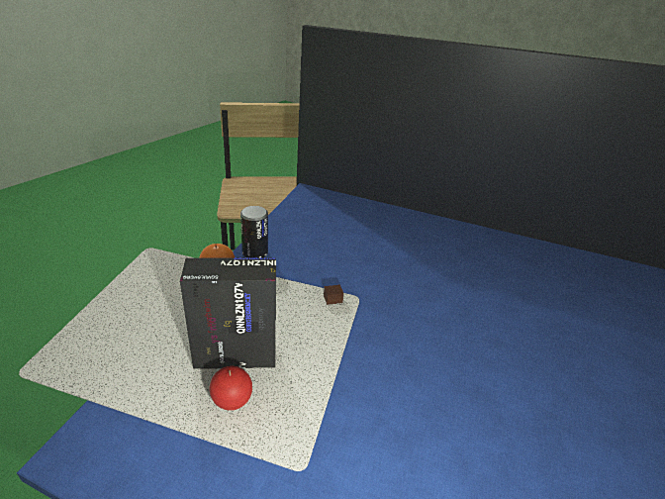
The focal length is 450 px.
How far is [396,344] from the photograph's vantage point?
924 millimetres

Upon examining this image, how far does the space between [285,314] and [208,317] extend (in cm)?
23.9

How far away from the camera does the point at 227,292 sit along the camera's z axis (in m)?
0.722

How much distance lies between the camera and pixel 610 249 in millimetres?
1240

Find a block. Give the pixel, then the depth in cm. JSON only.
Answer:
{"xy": [333, 294], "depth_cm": 98.4}

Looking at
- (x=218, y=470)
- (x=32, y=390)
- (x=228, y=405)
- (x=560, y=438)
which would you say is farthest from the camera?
(x=32, y=390)

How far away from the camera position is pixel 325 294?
1.004 m

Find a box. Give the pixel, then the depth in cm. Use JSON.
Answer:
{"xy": [231, 311], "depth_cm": 74.7}

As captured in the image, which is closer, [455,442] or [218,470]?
[218,470]

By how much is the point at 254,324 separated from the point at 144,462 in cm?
27.0

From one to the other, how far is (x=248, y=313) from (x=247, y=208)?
0.385 metres

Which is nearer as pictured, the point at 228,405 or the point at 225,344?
the point at 228,405

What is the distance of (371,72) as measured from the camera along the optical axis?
3.940ft

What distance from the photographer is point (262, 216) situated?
3.441 feet

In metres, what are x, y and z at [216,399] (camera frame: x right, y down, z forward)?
(-0.192, 0.247, 0.727)

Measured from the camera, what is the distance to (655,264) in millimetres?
1221

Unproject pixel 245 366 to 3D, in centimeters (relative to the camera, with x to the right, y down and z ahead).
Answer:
(-16.3, 22.0, 83.2)

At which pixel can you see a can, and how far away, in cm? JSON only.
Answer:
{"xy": [254, 232], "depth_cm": 105.7}

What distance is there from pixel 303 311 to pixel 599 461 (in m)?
0.570

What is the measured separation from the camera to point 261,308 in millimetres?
751
